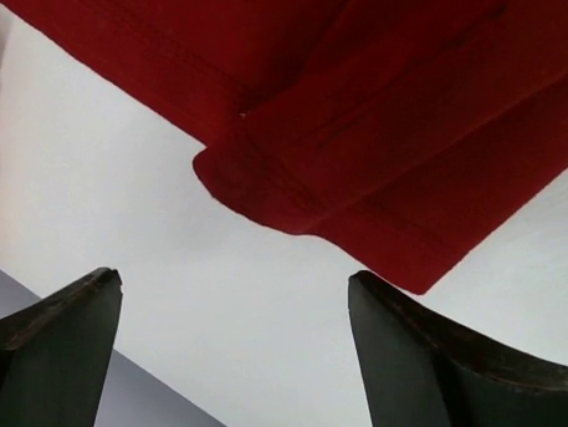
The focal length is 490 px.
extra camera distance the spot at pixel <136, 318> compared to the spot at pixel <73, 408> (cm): 22
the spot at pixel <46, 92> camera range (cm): 20
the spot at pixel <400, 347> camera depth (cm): 10
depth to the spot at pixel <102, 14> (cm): 16
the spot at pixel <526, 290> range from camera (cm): 19
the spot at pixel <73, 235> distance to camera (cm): 27
